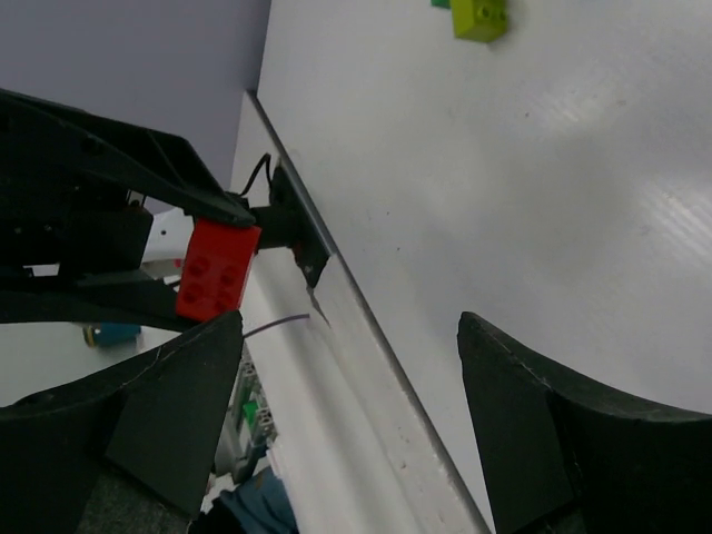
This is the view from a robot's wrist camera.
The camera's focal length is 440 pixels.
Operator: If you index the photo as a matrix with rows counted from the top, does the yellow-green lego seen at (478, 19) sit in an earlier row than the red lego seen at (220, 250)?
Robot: Yes
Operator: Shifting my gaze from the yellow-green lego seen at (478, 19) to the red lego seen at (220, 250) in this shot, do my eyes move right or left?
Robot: Left
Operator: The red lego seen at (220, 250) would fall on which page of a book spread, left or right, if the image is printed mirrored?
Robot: Right
